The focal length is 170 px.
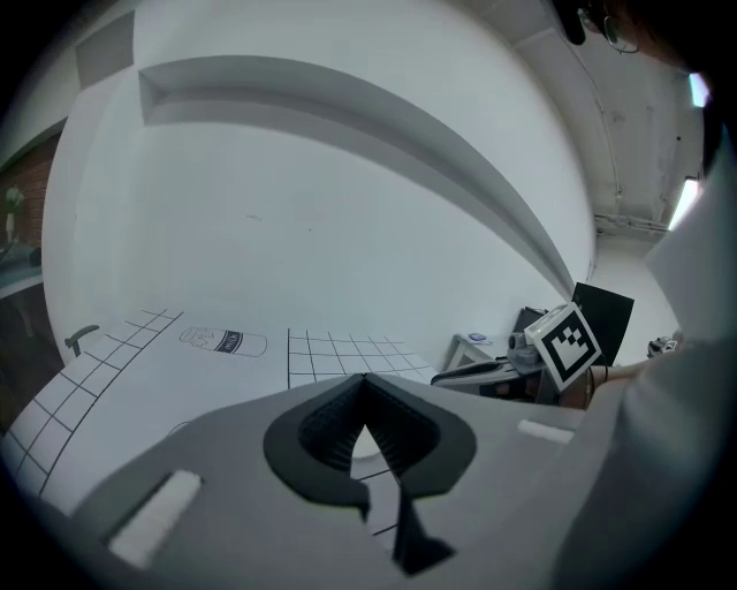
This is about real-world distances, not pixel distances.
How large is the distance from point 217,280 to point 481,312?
1.232m

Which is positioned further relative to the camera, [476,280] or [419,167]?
[476,280]

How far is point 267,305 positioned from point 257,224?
0.852ft

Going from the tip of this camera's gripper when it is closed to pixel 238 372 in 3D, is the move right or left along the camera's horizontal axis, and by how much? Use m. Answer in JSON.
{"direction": "left", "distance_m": 0.239}

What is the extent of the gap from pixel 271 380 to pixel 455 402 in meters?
0.315

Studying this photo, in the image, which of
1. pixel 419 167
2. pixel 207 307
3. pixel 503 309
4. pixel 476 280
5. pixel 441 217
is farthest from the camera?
pixel 503 309

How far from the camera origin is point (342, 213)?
0.520m

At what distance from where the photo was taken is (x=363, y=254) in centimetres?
58.0

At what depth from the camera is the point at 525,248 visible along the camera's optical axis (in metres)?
0.909

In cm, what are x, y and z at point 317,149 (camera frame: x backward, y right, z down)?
(-43.5, -15.5, -44.5)

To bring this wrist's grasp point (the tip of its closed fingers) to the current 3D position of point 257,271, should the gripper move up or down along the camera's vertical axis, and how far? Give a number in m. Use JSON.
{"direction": "up", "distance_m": 0.121}

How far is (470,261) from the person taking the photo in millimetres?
753

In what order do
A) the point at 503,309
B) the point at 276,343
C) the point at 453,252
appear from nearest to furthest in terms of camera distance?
the point at 276,343
the point at 453,252
the point at 503,309

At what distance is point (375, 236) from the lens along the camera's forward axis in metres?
0.576

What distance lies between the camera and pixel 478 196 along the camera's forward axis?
0.672 meters

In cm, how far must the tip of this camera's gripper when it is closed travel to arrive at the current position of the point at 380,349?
41.4

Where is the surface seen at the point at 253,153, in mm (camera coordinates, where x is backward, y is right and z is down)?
(-380, -340, -417)

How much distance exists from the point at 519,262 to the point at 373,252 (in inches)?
40.63

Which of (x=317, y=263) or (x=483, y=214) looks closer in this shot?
(x=317, y=263)

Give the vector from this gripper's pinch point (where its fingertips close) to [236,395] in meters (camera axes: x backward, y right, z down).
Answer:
(-0.100, -0.213, 0.107)

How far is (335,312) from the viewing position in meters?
0.607

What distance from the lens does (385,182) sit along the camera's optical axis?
0.532m

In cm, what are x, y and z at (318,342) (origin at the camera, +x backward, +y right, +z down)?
(-44.3, -13.1, 13.2)

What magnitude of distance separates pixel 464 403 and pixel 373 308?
591 millimetres

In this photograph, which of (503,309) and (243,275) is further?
(503,309)

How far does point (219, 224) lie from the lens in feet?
1.340

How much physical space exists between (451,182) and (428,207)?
0.574 ft
